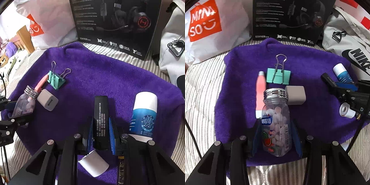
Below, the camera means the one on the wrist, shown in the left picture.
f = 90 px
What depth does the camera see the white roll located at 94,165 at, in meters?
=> 0.079 meters
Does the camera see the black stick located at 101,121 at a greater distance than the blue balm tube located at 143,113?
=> yes
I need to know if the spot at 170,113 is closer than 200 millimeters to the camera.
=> yes
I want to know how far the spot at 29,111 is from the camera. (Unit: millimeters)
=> 131 millimeters
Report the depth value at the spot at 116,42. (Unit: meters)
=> 0.189 meters
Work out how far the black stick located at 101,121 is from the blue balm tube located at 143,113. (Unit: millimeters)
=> 57 millimeters
